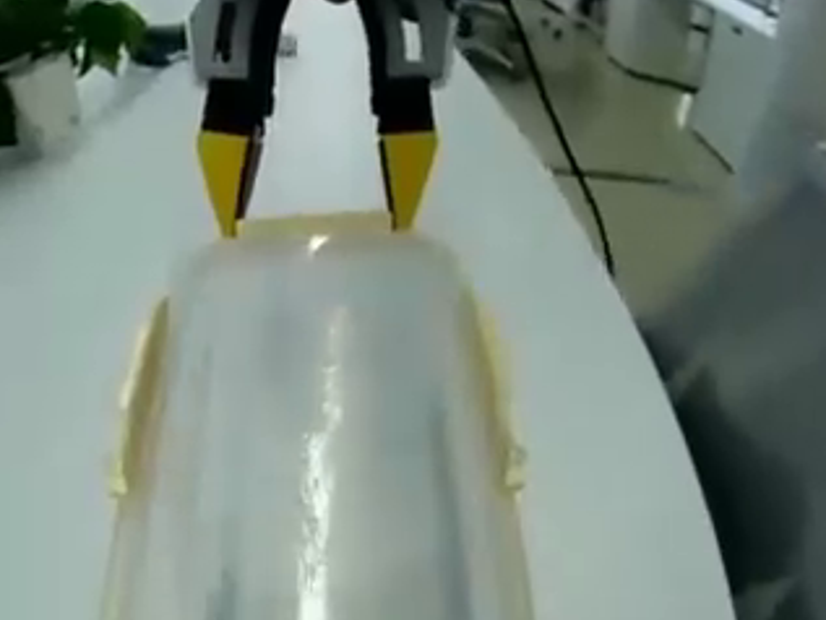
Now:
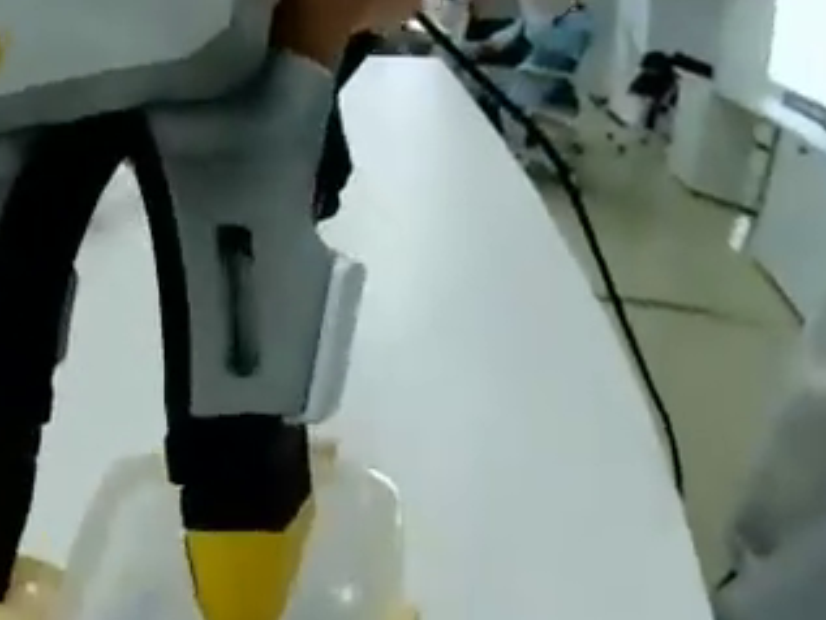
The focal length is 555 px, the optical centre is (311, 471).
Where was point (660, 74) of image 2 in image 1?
out of view
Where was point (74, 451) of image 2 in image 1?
[133, 271]
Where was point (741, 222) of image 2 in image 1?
[684, 100]
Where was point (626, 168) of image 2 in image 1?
[564, 51]
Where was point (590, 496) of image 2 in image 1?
[534, 257]
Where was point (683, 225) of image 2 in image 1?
[626, 103]
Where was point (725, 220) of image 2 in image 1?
[669, 98]
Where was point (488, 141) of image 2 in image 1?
hidden
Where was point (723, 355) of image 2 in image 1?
[669, 218]
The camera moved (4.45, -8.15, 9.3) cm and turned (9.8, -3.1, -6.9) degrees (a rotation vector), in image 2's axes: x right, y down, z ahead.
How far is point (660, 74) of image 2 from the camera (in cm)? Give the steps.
Match in image 1: out of view, so can't triangulate
Depth ≈ 255.2 cm
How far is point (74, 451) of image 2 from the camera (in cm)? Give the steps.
Match in image 1: (133, 271)
Lens distortion: too large to triangulate
Depth ≈ 30.3 cm
